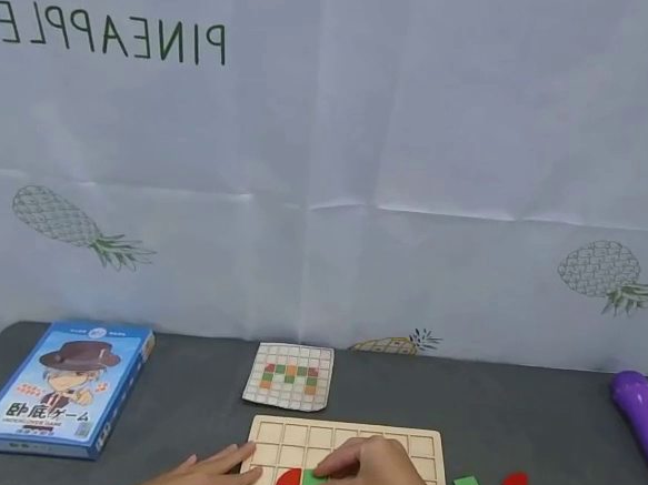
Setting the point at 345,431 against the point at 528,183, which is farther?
the point at 345,431

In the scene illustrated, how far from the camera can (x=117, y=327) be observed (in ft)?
2.260

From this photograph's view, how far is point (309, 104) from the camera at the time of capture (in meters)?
0.461

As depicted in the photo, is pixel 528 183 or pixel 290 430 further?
pixel 290 430

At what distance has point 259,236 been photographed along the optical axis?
0.574 meters

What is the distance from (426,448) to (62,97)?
54.9cm

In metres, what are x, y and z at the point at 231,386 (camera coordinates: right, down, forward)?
(-0.117, 0.204, 0.641)

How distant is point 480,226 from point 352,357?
0.279m

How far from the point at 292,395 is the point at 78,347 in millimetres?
281

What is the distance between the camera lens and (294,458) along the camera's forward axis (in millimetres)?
556

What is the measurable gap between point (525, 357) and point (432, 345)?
131 millimetres

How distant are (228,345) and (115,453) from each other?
0.670ft

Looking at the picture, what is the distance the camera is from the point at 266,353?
68.7 centimetres

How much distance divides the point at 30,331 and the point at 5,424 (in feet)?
0.524

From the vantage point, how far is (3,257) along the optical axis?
2.068 feet

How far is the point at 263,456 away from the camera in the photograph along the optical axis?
0.558 metres

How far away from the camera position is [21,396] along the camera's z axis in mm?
581

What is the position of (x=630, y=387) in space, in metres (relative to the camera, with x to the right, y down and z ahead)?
(0.386, 0.203, 0.621)

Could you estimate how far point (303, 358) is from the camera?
0.678m

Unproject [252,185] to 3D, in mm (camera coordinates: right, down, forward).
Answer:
(-72, -64, 530)
